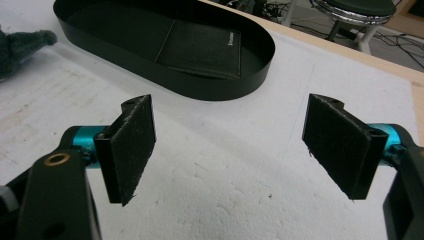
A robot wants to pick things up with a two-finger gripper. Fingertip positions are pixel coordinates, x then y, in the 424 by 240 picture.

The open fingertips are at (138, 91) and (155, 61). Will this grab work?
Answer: Yes

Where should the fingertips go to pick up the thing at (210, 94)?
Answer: [[154, 100], [172, 67]]

